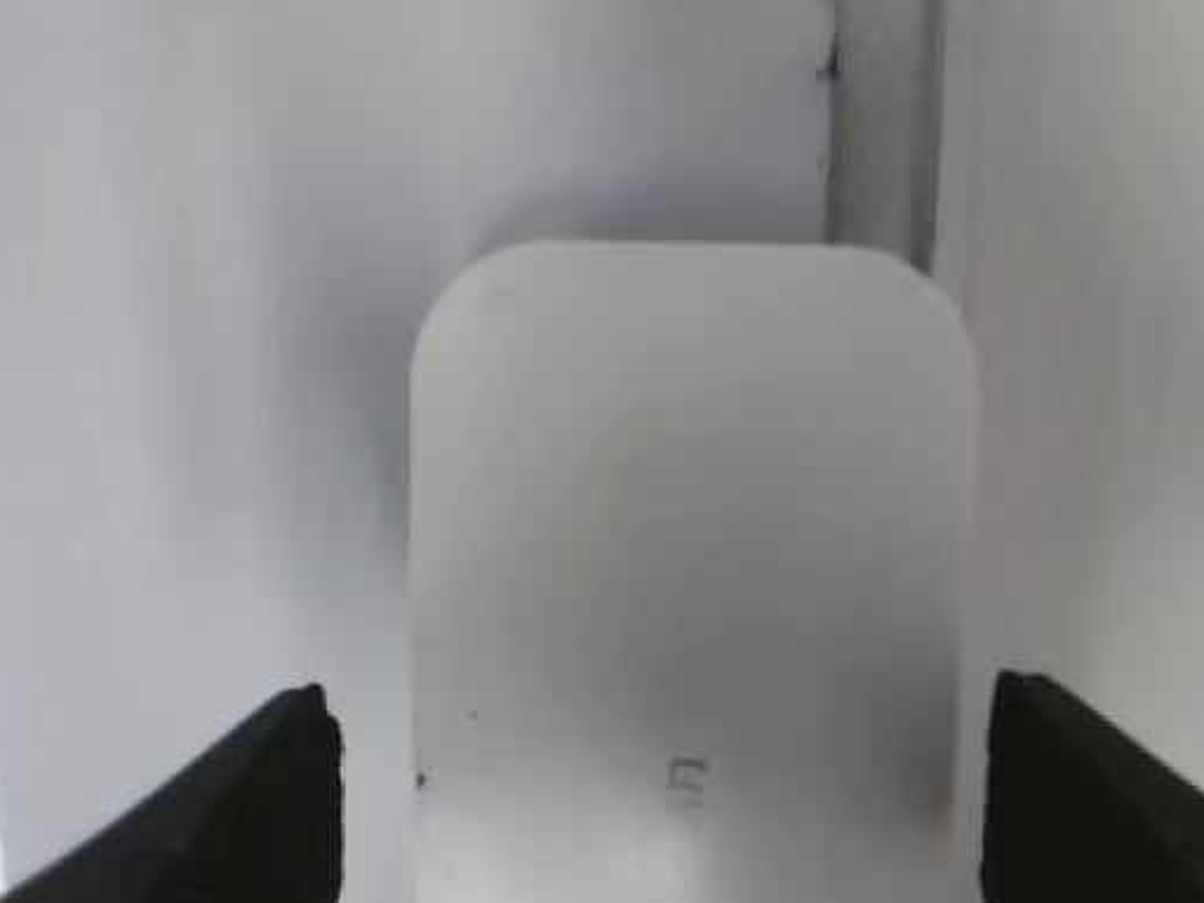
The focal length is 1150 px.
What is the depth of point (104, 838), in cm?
8.8
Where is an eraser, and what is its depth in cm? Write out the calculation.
Pixel: (690, 704)
Endpoints: (415, 681), (958, 681)
Size in pixels = 958 - 415 = 543 px
True size ~ 6.2 cm
Distance from the camera = focal length * true size / size in pixels = 1150 * 6.2 / 543 = 13.1 cm
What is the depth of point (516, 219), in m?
0.153
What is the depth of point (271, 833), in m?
0.100
